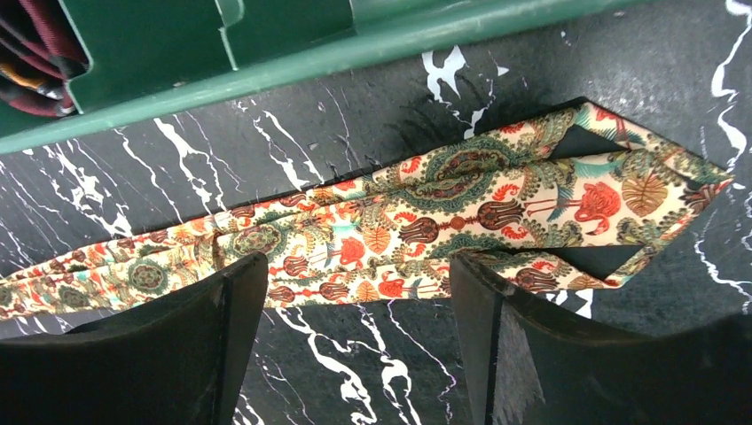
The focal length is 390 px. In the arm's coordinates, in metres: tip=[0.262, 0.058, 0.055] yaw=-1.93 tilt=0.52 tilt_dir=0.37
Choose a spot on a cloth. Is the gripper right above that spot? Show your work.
Cloth: at (358, 238)
Spot straight below the gripper: (384, 221)
Gap right in the picture ≈ -0.013 m
Gap up in the picture ≈ -0.013 m
Picture right, in the arm's axes = (cos(yaw), sin(yaw)) = (cos(-1.93), sin(-1.93)) = (-0.352, -0.936)
Picture up, in the arm's axes = (-sin(yaw), cos(yaw)) = (0.936, -0.352)
Move = gap right × picture right + gap up × picture up = -0.013 × (-0.352, -0.936) + (-0.013) × (0.936, -0.352) = (-0.008, 0.017) m
Target = tip + move = (0.262, 0.058) + (-0.008, 0.017) = (0.254, 0.075) m
Distance to move = √((-0.008)² + 0.017²) = 0.019 m
Lined up (within 0.02 m)? 0.019 < 0.02, so yes
